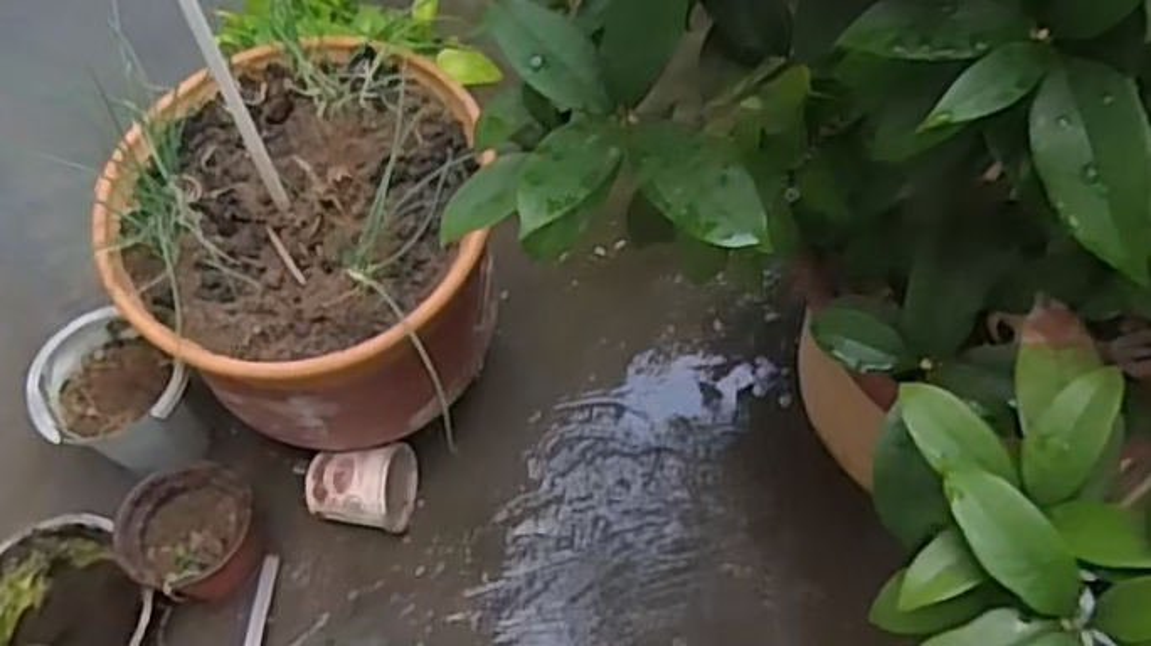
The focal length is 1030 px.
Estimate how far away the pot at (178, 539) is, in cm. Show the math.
Edge pixels: (112, 542), (262, 542)
Real size ≈ 19.1 cm
Apparent size = 262 - 112 = 150 px
Distance from the camera = focal length · real size / apparent size = 1030 · 19.1 / 150 = 131.2 cm
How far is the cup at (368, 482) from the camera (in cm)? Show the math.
Edge pixels: (304, 487), (418, 487)
Real size ≈ 14.9 cm
Apparent size = 418 - 304 = 114 px
Distance from the camera = focal length · real size / apparent size = 1030 · 14.9 / 114 = 134.6 cm
